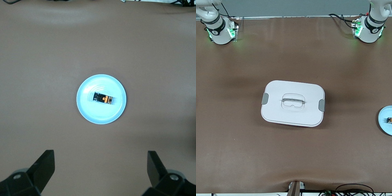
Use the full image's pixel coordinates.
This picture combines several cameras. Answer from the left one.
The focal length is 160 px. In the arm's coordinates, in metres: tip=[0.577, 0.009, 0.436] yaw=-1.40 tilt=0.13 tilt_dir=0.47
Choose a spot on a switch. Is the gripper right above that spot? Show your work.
Switch: pixel (103, 98)
Going straight down, the gripper lands at: (112, 120)
Gap right in the picture: about -0.032 m
Gap up in the picture: about 0.082 m
Picture right, in the arm's axes = (cos(yaw), sin(yaw)) = (cos(-1.40), sin(-1.40)) = (0.170, -0.985)
Picture up, in the arm's axes = (-sin(yaw), cos(yaw)) = (0.985, 0.170)
Move = gap right * picture right + gap up * picture up = -0.032 * (0.170, -0.985) + 0.082 * (0.985, 0.170) = (0.075, 0.045) m
New position = tip + move = (0.577, 0.009) + (0.075, 0.045) = (0.652, 0.054) m
Length of the move = sqrt(0.075^2 + 0.045^2) = 0.087 m
Lined up (within 0.02 m)? 0.087 >= 0.02, so no
